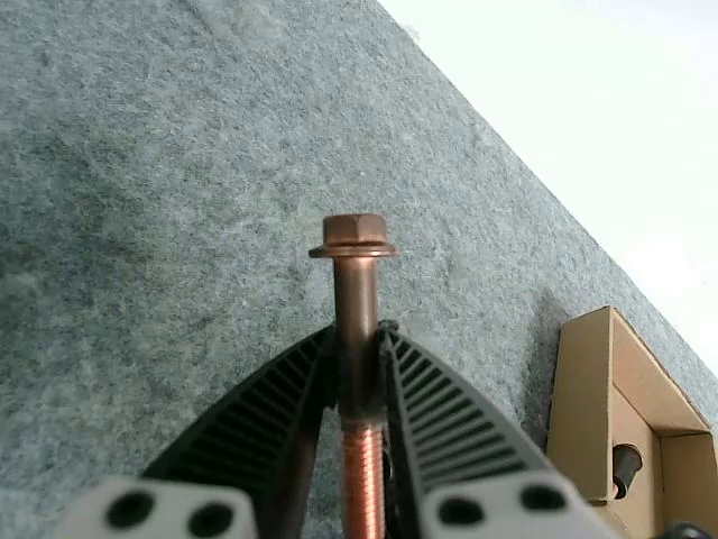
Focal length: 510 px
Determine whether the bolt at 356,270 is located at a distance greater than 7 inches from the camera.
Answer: No
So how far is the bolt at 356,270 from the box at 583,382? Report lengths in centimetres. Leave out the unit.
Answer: 25.2
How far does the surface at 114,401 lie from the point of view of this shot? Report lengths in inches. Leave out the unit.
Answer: 6.3
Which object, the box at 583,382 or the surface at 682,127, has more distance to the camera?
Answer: surface at 682,127
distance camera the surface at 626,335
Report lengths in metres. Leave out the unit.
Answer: 0.366
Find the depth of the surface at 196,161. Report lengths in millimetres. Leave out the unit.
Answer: 218
